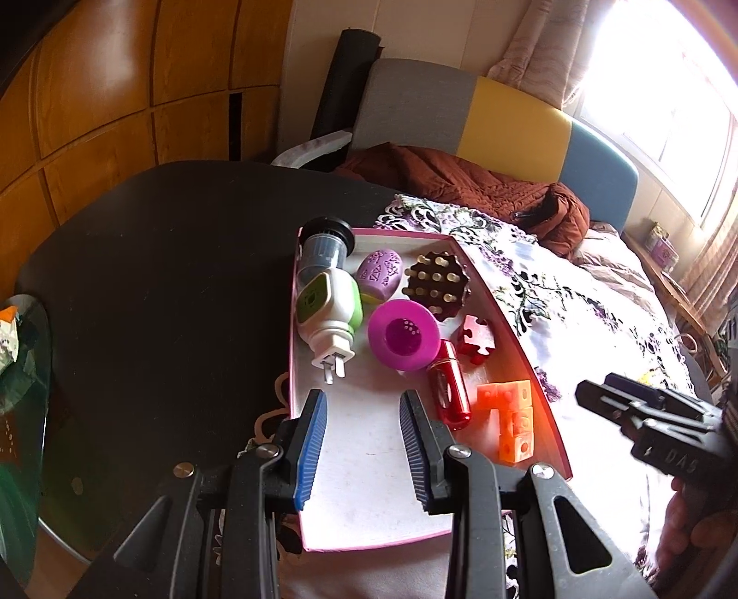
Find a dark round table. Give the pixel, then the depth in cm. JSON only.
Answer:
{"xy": [162, 277], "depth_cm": 26.0}

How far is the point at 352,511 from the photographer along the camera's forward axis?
146 millimetres

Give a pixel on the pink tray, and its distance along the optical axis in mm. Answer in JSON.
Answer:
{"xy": [547, 415], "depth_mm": 179}

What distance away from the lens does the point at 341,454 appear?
0.171 meters

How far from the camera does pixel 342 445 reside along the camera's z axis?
17.5cm

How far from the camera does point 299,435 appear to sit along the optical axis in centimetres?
8.4

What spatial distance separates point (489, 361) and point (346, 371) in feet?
0.427

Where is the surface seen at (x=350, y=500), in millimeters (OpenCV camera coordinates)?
(-8, 110, 151)

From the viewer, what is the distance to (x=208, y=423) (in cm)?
17.2

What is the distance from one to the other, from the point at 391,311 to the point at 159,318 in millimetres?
219

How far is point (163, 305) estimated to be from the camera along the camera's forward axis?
0.770ft

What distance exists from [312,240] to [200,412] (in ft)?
0.585

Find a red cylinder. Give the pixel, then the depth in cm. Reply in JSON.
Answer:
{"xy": [450, 392], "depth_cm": 19.1}

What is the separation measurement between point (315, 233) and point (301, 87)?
130.3cm

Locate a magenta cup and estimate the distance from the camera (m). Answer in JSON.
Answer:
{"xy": [404, 334], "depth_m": 0.215}

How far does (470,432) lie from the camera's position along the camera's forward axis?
19.2 cm

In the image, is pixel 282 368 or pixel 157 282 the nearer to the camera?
pixel 282 368

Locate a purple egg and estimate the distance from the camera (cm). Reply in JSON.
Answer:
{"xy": [381, 277], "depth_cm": 25.8}

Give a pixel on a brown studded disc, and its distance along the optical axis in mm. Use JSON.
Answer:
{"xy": [436, 286], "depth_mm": 247}

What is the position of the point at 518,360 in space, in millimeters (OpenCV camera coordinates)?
(135, 33, 219)

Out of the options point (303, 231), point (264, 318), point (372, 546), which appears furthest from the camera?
point (303, 231)

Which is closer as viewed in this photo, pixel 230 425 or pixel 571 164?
pixel 230 425

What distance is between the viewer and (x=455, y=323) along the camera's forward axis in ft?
0.877
